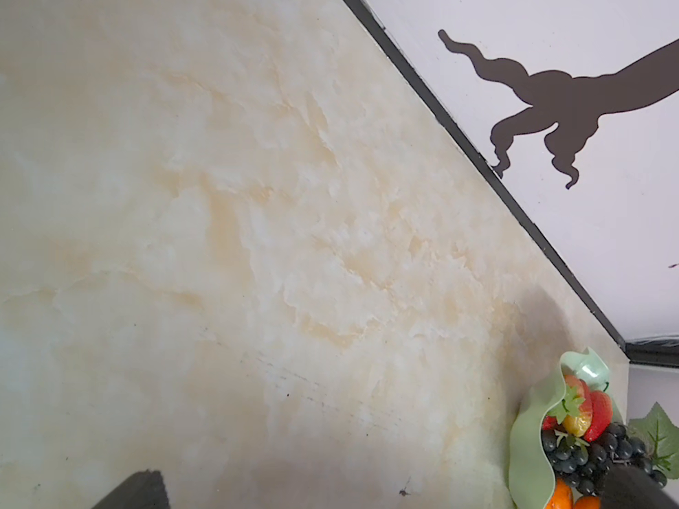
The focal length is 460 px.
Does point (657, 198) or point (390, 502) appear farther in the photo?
point (657, 198)

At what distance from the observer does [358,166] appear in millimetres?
348

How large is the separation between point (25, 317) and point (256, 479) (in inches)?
5.80

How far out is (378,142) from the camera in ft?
1.20

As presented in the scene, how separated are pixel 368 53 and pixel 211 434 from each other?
27.7cm

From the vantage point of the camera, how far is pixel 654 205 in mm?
512

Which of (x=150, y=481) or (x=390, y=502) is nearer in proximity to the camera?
(x=150, y=481)

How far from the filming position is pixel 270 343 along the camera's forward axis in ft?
0.95

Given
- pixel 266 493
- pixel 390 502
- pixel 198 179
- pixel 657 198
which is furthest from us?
pixel 657 198

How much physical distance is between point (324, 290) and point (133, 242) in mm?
126

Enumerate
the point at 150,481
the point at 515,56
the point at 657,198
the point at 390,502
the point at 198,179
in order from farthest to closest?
the point at 657,198 → the point at 515,56 → the point at 390,502 → the point at 198,179 → the point at 150,481

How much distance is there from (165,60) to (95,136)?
0.06 meters

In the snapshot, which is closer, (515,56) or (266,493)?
(266,493)

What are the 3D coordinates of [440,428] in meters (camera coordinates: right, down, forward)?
(0.091, 0.141, 0.403)

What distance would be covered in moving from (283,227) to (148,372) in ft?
0.36

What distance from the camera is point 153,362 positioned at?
24.4cm

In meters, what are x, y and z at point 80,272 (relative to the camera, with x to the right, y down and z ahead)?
(-0.117, 0.007, 0.224)

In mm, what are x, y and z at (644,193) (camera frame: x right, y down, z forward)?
(355, -67, 502)

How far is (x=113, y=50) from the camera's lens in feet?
0.77

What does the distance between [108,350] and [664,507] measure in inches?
8.88

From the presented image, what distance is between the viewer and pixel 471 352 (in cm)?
44.1

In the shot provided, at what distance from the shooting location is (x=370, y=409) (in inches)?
13.60

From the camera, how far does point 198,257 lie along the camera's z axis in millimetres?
261
